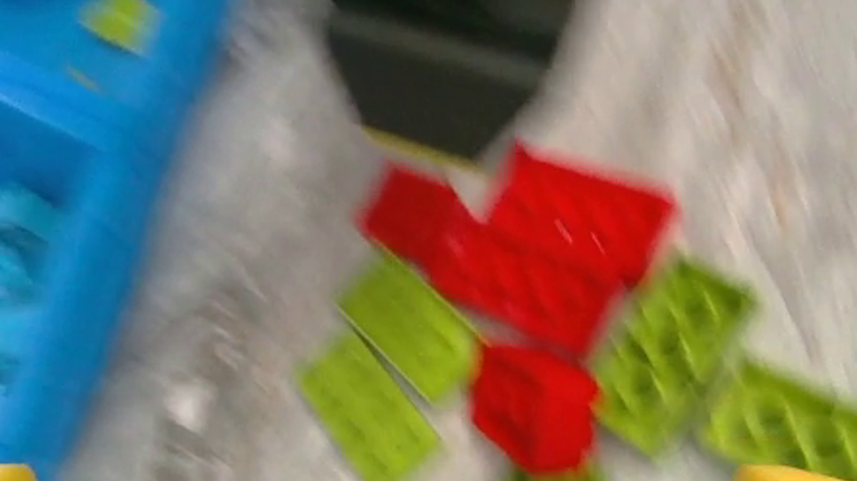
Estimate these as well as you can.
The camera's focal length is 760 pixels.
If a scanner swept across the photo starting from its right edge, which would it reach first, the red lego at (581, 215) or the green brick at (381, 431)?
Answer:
The red lego.
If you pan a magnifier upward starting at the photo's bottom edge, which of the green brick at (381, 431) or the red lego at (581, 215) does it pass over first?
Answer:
The green brick.
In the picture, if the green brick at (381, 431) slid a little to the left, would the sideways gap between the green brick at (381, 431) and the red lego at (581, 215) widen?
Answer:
Yes.
